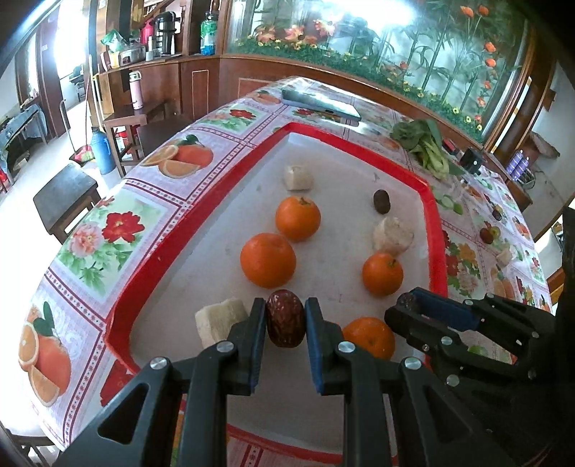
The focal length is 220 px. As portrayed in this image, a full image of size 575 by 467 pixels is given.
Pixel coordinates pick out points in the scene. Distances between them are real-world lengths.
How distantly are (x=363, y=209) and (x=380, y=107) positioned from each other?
46.7cm

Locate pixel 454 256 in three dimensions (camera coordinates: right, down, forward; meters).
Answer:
(0.206, 0.011, 0.209)

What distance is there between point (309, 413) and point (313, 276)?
0.318 feet

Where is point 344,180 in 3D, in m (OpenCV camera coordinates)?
(0.069, -0.076, 0.238)

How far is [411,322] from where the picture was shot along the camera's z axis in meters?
0.112

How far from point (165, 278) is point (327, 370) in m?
0.118

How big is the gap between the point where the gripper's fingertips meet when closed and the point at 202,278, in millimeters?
60

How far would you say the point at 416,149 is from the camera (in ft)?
1.047

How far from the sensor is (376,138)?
13.56 inches

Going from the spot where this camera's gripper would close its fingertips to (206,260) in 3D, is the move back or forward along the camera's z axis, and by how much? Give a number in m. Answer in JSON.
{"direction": "forward", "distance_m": 0.023}

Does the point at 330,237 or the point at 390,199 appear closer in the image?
the point at 330,237

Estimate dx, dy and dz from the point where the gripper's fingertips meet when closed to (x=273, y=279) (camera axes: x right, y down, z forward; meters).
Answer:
(-0.006, -0.015, 0.001)

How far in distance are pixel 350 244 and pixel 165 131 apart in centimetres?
95.9

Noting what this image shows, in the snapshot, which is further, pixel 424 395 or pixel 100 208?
pixel 100 208

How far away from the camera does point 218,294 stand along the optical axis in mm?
141

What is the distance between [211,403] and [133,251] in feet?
0.463

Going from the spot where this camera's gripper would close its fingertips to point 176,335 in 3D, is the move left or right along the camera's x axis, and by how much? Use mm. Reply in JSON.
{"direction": "left", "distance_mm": 68}

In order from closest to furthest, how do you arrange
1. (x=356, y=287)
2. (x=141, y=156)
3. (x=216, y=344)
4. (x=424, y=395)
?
(x=424, y=395)
(x=216, y=344)
(x=356, y=287)
(x=141, y=156)

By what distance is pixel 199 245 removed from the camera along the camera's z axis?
0.160m

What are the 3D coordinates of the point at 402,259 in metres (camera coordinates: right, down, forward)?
(0.112, 0.011, 0.188)

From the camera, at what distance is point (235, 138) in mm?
249

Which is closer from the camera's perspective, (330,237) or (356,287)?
(356,287)

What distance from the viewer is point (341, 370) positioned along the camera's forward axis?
2.74 inches

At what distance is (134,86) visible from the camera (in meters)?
0.759

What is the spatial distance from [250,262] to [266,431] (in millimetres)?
106

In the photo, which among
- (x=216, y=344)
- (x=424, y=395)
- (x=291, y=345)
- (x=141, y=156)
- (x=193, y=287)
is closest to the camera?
(x=424, y=395)

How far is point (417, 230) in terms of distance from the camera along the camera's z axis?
21.6cm
